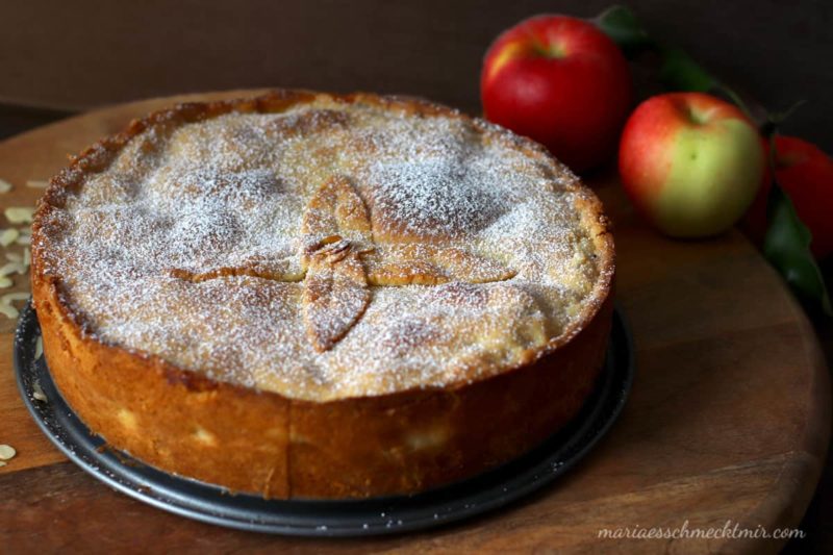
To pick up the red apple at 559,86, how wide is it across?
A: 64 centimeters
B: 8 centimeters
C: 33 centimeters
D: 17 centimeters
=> B
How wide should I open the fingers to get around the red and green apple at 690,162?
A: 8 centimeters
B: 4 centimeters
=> A
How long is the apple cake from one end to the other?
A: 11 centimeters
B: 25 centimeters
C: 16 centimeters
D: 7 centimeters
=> B
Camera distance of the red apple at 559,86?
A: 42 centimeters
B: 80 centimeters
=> B
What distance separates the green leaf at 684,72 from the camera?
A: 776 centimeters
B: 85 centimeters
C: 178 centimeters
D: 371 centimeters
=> B
